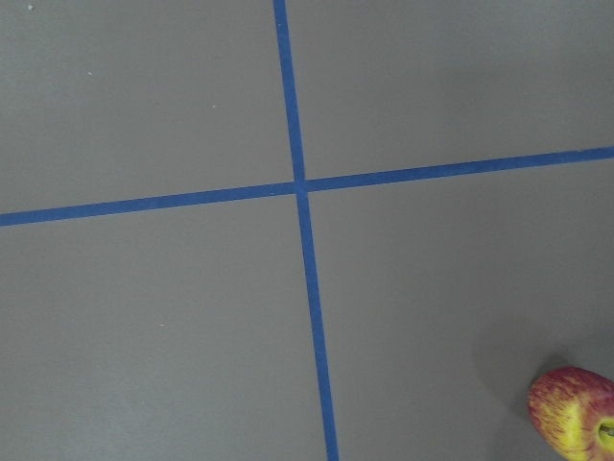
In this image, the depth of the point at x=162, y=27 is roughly 37.3 cm.
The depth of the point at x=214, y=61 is 37.3 cm.
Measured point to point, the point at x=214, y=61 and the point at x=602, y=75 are 31.8 cm apart.
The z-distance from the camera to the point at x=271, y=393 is 38.7 cm.
